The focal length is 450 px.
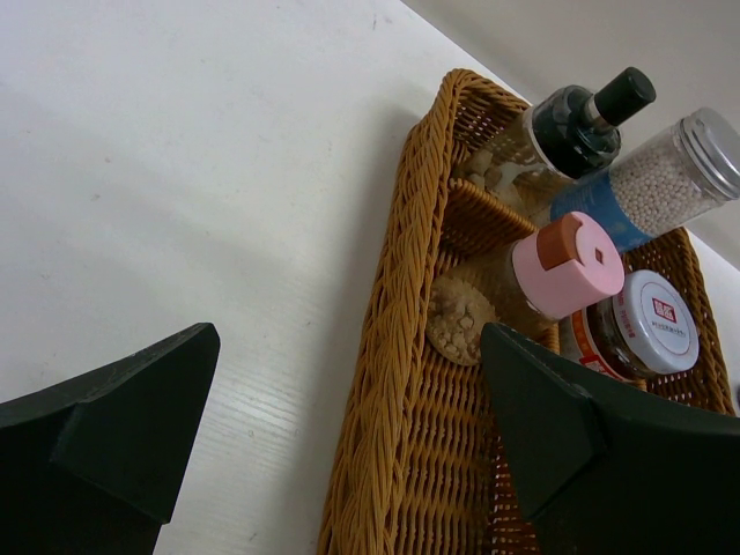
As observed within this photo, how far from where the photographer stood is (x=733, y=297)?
57.0 centimetres

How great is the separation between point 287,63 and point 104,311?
229mm

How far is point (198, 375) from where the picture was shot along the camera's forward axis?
13.6 centimetres

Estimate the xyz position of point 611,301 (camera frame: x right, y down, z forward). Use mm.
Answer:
(144, 10, 258)

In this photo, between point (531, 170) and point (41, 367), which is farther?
point (531, 170)

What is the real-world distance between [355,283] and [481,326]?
0.082 meters

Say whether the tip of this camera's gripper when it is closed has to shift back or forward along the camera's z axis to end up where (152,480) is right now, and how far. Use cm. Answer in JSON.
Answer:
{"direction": "back", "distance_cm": 4.3}

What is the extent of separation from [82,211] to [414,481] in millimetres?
223

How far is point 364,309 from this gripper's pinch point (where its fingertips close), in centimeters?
13.5

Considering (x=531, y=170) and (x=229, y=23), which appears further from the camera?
(x=229, y=23)

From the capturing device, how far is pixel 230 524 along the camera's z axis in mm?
202

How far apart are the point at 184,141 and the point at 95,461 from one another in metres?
0.226

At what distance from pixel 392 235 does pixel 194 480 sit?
182mm

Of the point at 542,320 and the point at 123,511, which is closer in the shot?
the point at 123,511

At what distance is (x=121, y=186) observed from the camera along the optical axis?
239 millimetres

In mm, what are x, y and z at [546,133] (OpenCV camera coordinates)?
(115, -94, 279)

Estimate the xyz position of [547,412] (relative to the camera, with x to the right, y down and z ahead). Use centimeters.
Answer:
(4.0, 2.7, 9.6)

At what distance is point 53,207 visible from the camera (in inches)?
8.61

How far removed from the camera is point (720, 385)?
344 mm

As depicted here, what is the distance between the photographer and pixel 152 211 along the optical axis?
0.793 feet

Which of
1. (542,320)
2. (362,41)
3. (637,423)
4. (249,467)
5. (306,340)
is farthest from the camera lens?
(362,41)

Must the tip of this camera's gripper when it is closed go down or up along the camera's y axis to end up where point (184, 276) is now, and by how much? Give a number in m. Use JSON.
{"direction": "up", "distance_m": 0.020}

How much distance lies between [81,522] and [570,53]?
583 millimetres

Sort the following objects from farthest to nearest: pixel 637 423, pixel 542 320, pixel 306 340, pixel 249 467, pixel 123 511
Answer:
pixel 306 340 → pixel 542 320 → pixel 249 467 → pixel 123 511 → pixel 637 423

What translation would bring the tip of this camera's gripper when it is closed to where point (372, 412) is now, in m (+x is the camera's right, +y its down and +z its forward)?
(0.010, 0.044, 0.065)

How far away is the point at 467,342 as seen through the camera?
0.275 m

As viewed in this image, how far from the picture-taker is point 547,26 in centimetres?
47.8
